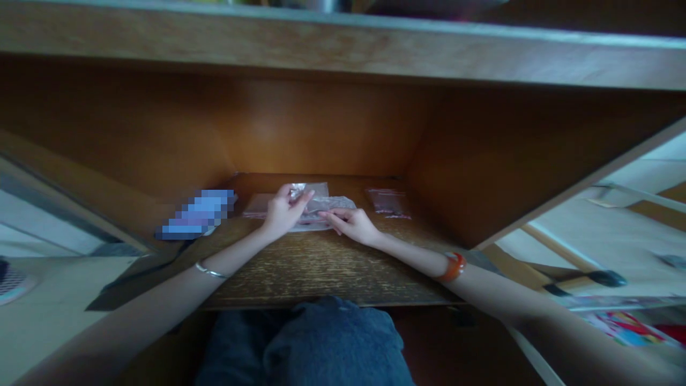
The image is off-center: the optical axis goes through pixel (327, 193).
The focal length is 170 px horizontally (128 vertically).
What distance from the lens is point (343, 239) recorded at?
13.34 inches

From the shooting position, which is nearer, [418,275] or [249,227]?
[418,275]

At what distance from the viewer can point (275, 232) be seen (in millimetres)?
284

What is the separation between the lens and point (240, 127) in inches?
19.19

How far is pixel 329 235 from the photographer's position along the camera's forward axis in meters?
0.345

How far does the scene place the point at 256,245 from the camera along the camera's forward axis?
0.268 meters

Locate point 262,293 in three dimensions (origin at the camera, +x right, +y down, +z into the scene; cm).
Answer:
(-9.2, 18.8, 24.3)

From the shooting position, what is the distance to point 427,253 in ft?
0.865

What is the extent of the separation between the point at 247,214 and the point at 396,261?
32.0 cm

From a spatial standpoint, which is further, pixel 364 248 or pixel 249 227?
pixel 249 227

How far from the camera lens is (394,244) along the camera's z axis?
0.918 feet

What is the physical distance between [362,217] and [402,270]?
13.3cm

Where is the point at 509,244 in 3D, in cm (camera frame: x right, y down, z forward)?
(44.1, 16.2, 41.5)

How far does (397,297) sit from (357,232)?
13.0 centimetres

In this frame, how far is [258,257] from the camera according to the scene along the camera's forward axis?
0.973 feet

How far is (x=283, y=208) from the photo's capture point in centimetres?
29.2

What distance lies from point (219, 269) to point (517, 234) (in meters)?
0.624

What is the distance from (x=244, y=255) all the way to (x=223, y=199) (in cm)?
20.3

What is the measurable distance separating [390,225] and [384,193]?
0.122 m

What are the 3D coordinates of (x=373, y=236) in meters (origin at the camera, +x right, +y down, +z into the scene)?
(0.078, 0.093, 0.285)
